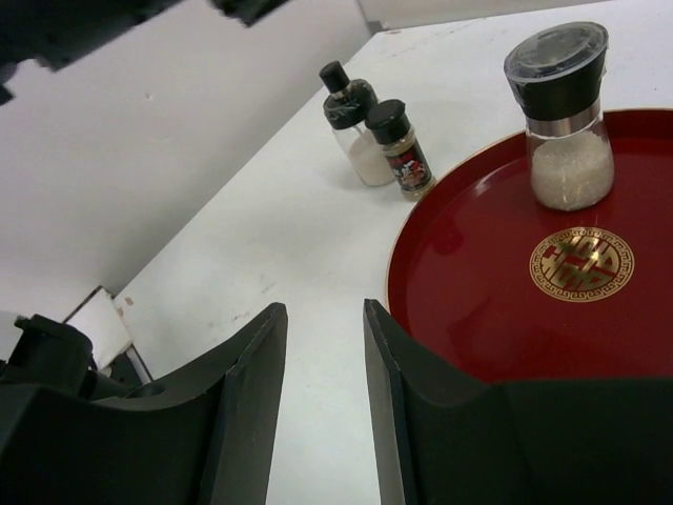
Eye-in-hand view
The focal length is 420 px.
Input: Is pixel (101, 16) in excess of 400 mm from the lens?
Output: No
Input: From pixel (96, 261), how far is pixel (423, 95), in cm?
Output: Looks like 58 cm.
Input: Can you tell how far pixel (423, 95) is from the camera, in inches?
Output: About 23 in.
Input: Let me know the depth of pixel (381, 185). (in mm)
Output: Its depth is about 499 mm.
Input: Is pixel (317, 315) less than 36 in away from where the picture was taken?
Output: Yes
